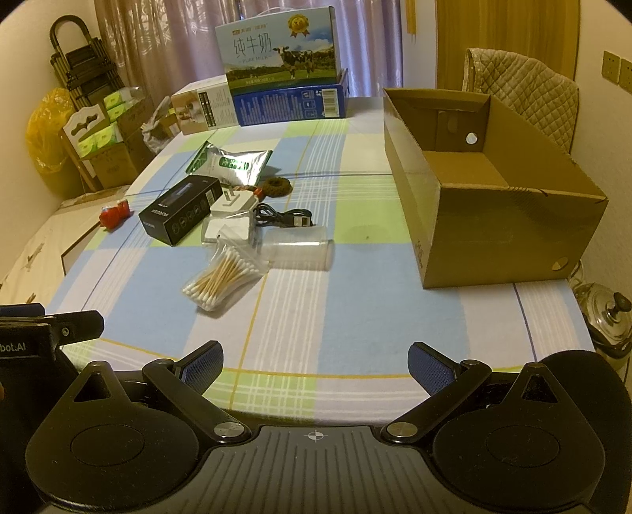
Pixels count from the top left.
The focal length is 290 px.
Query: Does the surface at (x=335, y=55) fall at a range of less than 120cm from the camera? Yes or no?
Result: yes
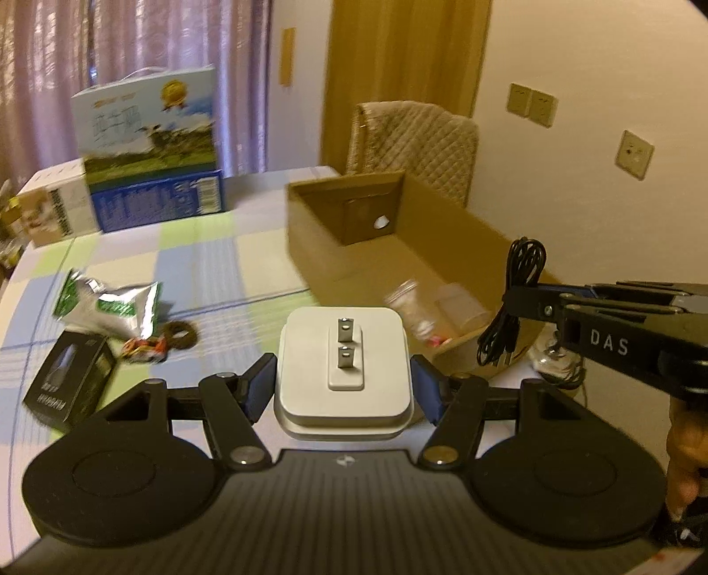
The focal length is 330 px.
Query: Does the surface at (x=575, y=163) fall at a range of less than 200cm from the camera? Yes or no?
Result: yes
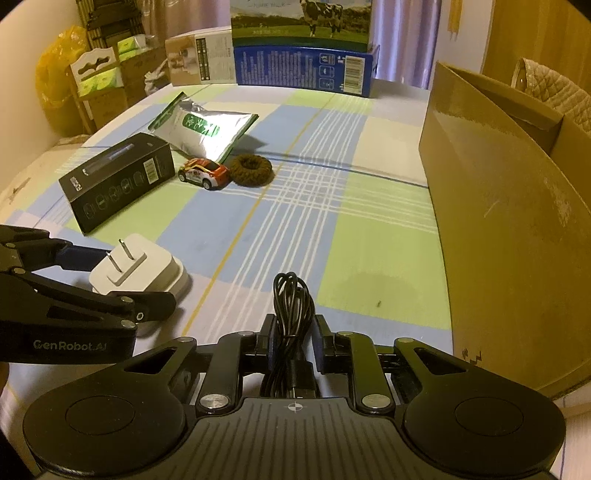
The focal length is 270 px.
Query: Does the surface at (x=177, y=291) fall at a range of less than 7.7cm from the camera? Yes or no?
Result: no
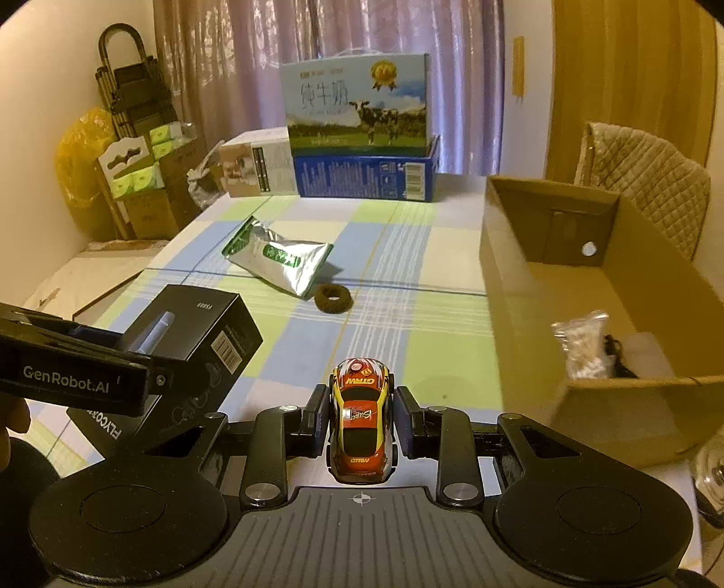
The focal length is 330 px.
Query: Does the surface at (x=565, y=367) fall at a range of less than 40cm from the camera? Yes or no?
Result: yes
